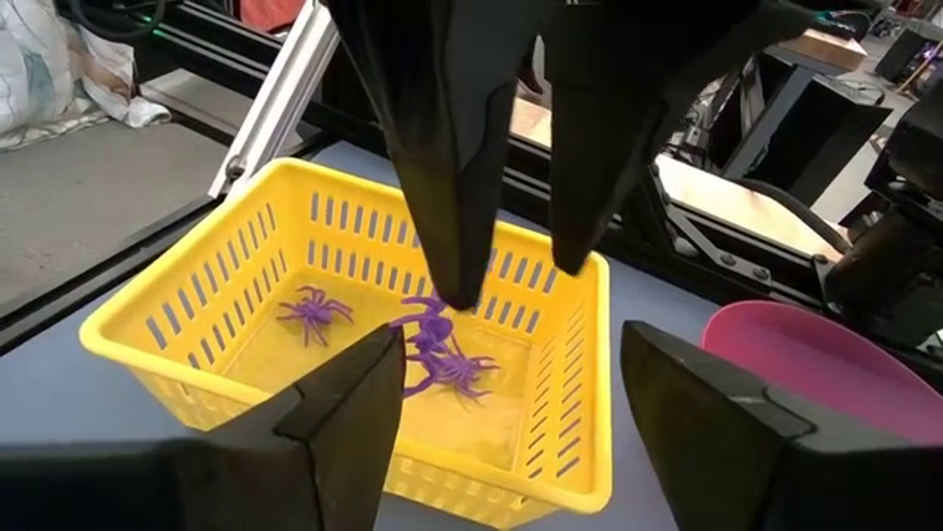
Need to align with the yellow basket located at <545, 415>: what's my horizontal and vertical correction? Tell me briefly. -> Slide 1.9 cm to the right and 6.4 cm down.
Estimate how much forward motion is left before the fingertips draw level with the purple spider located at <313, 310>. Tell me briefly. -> 10.0 cm forward.
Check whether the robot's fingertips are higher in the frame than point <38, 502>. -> Yes.
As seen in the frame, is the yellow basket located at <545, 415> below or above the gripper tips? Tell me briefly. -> The yellow basket located at <545, 415> appears below the gripper tips in the frame.
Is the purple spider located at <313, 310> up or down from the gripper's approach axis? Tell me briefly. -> It's down in the gripper's frame.
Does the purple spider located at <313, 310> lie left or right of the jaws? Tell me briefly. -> From what I can see, left.
